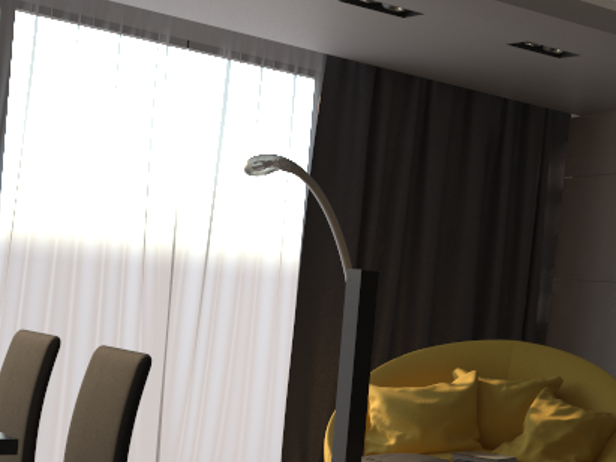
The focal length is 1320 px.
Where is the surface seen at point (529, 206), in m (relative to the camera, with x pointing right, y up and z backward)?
(1.44, 0.18, -8.69)

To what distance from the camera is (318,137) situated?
7.85 metres

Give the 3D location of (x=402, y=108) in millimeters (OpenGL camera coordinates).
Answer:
(571, 745, -8196)

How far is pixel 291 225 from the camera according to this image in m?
8.18

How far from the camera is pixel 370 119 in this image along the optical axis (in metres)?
8.10

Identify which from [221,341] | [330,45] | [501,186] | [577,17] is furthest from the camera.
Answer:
[501,186]

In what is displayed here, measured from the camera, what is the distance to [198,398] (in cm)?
782

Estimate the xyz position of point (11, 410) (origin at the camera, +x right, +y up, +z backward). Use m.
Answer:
(-0.94, -0.59, -4.60)

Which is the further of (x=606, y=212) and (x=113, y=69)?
(x=606, y=212)

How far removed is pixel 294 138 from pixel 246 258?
2.59ft

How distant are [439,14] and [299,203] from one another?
7.30ft

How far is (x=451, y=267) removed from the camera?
8466mm

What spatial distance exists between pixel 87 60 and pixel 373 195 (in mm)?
1739

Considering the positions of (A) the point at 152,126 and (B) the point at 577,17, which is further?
(A) the point at 152,126

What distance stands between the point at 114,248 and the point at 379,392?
1.81 metres

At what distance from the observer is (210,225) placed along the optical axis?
7787mm

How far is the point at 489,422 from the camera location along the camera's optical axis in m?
6.46

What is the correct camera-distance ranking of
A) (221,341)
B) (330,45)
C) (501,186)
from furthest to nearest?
1. (501,186)
2. (221,341)
3. (330,45)

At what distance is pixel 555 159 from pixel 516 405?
9.45 feet

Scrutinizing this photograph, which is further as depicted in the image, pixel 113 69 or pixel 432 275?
pixel 432 275

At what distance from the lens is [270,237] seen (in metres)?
8.09

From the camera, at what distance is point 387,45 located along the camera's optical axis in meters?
7.18

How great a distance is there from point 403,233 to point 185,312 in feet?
4.53
